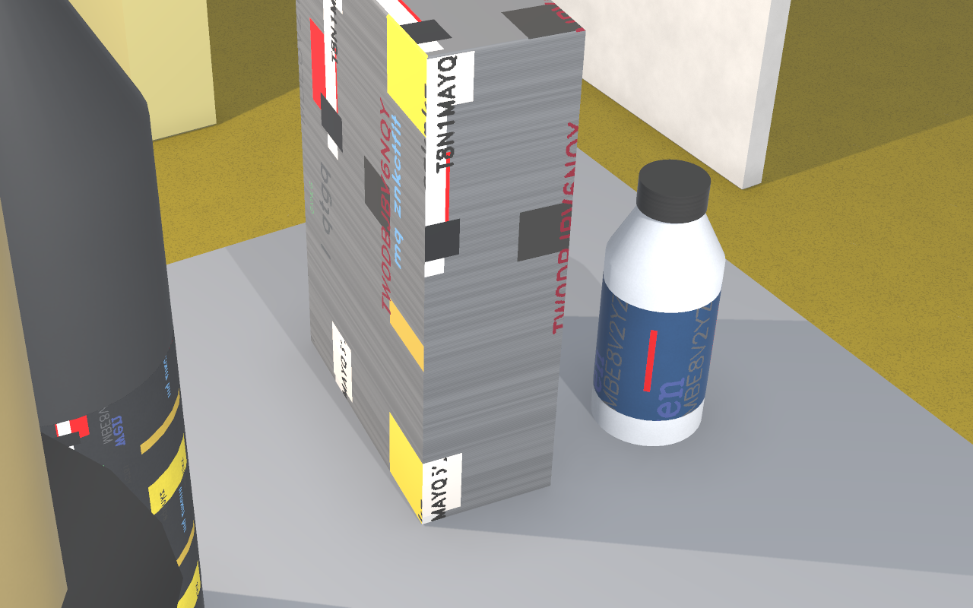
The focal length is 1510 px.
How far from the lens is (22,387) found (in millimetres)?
302

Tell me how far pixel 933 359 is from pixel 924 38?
87.1 centimetres

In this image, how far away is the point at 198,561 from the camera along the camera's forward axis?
54.2 centimetres

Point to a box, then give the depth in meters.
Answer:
[442, 231], 0.552 meters

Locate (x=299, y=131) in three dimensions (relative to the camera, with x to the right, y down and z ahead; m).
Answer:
(-0.265, -0.245, 2.135)

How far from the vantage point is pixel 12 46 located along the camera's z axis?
39.7 cm

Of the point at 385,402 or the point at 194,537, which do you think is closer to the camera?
the point at 194,537

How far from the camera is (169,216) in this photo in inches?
76.55

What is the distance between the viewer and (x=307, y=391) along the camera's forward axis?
27.74 inches

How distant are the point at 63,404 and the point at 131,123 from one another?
86 mm

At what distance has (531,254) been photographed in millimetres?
577

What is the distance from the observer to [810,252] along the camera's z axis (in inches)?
75.82

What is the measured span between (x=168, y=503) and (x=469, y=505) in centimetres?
17.5

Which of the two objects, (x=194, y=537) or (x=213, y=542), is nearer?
(x=194, y=537)

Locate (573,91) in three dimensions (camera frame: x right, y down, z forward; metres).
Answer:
(0.031, -0.076, 0.542)

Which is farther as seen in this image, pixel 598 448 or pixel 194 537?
pixel 598 448

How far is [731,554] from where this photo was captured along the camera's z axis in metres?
0.628

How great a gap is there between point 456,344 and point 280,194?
1445 millimetres
